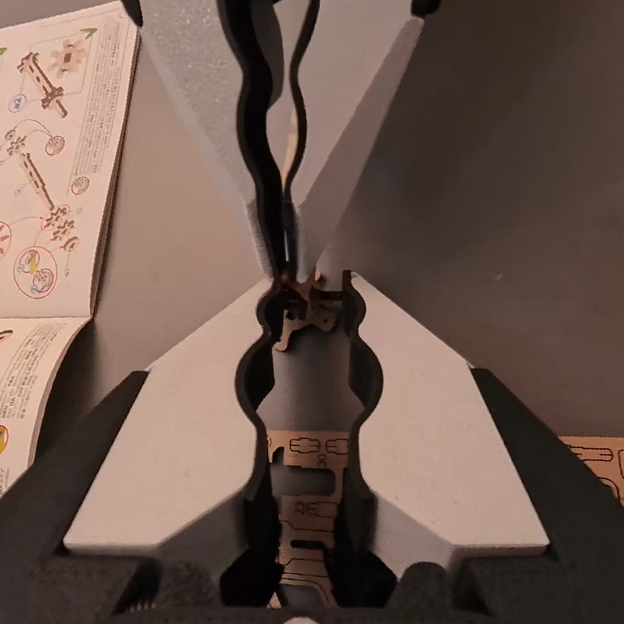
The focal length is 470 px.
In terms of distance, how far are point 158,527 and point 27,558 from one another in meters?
0.02

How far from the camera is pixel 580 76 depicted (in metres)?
0.15

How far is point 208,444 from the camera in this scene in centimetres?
7.9

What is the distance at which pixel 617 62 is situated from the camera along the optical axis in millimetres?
151

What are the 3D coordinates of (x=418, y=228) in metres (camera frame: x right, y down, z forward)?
(0.036, -0.027, 0.155)

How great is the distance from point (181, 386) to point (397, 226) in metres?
0.10

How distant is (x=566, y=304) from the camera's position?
5.37 inches

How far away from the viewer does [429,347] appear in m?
0.10

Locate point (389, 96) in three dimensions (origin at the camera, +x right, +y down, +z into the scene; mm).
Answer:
(17, -47, 102)

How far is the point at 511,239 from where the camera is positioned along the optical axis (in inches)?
5.74

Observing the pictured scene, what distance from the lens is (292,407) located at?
0.494 feet

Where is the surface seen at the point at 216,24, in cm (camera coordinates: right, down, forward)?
(-2.0, -6.1, 10.0)

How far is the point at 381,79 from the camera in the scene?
99 mm

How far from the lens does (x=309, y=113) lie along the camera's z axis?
102 millimetres
